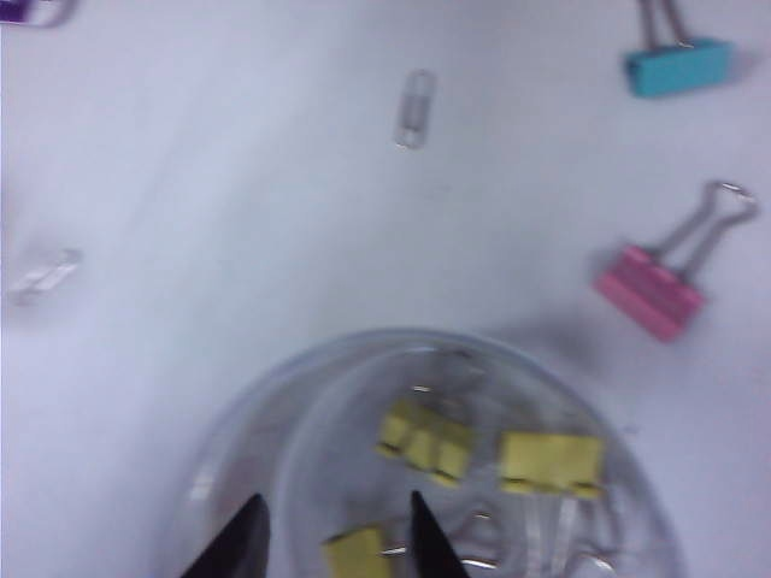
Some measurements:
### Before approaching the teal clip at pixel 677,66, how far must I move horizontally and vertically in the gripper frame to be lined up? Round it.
Go 4 in to the right and 2 in up.

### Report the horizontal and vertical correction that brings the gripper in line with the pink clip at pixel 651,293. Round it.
3 in to the right and 0 in up.

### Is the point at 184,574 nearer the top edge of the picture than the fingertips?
No.

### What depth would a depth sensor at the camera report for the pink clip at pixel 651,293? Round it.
About 6 in.

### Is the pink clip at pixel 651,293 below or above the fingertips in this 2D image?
The pink clip at pixel 651,293 appears above the fingertips in the 2D image.

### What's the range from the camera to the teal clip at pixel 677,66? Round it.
The depth is 6 in.

